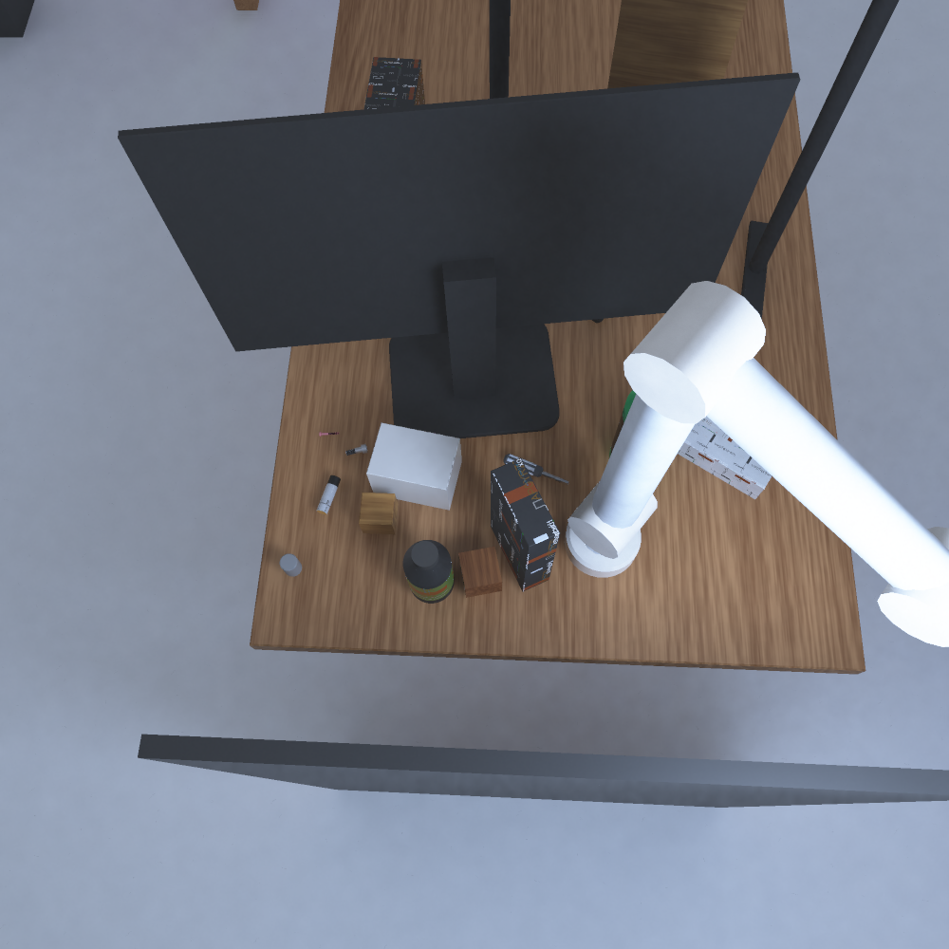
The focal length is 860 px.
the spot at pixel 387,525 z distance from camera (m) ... 1.048
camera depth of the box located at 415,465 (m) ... 1.037
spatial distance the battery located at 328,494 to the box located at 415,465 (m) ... 0.131
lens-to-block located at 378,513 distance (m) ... 1.050
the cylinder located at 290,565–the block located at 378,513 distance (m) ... 0.122
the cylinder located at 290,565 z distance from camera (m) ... 1.040
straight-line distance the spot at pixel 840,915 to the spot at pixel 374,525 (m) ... 1.240
